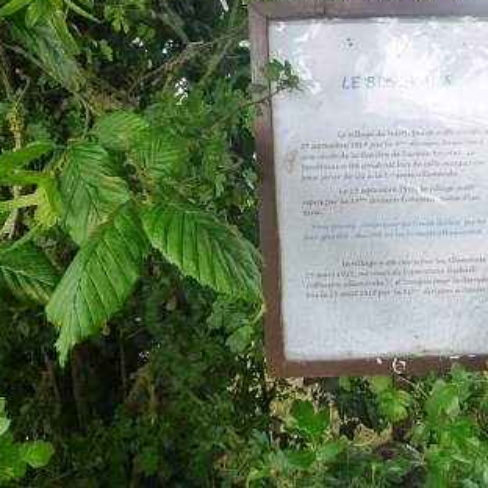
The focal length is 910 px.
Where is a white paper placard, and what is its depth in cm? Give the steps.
Location: (396, 186)
Opposite edges: (393, 17), (396, 355)
Span in pixels = √((396 − 393)² + (355 − 17)²) = 338 px
True span ≈ 28.4 cm
Depth = focal length × true span ÷ span in pixels = 910 × 28.4 ÷ 338 = 76.5 cm
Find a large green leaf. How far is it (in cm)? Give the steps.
Location: (99, 279)
Opposite edges: (58, 354), (136, 210)
Span in pixels = √((136 − 58)² + (354 − 210)²) = 164 px
True span ≈ 10.3 cm
Depth = focal length × true span ÷ span in pixels = 910 × 10.3 ÷ 164 = 57.2 cm
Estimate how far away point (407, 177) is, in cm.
76.5
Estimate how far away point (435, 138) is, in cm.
76.6
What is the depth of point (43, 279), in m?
0.660
